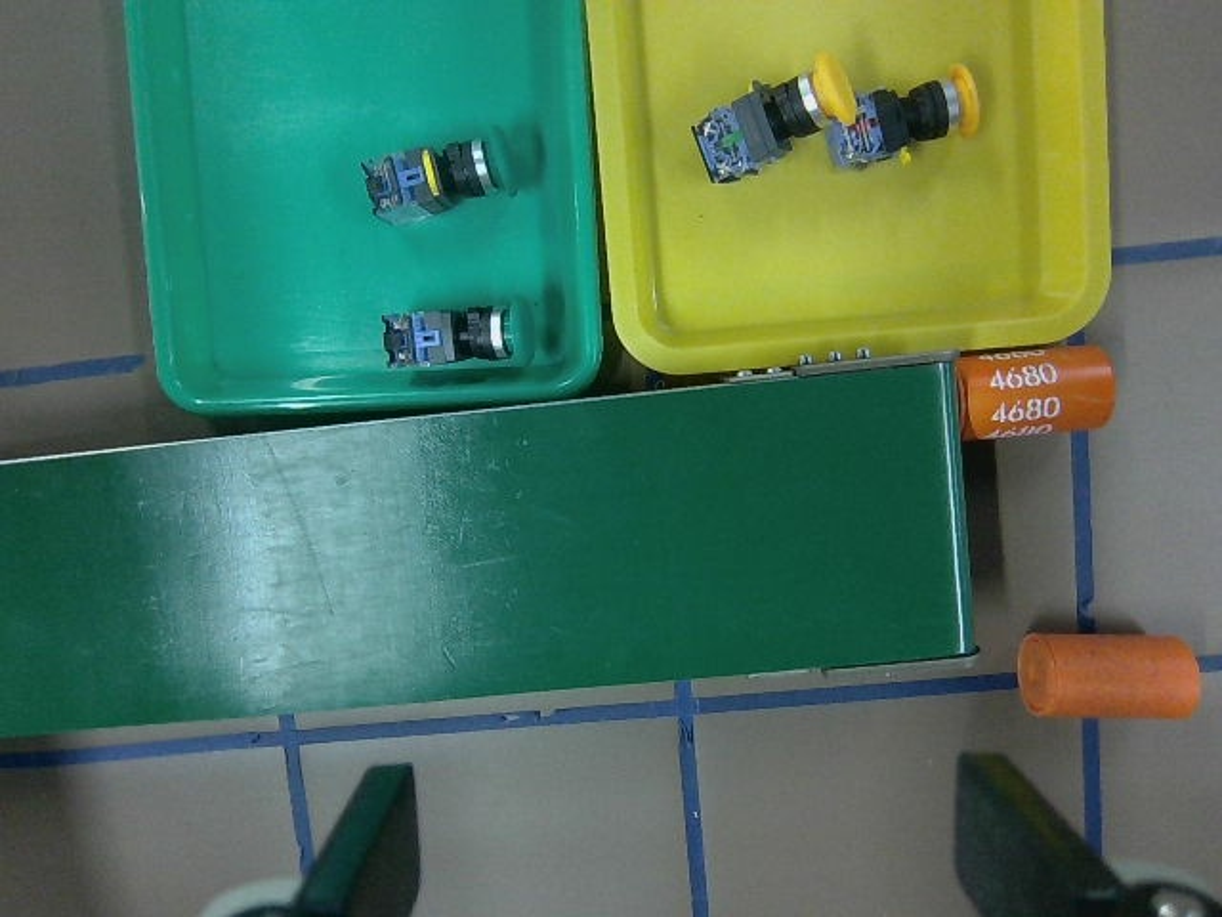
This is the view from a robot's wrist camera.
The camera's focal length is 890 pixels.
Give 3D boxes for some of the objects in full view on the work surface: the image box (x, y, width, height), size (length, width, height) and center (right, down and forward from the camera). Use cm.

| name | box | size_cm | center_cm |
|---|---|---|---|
| orange cylindrical battery | [1018, 634, 183, 84] | [9.1, 4.1, 3.9] | [27.5, 11.9, 49.8] |

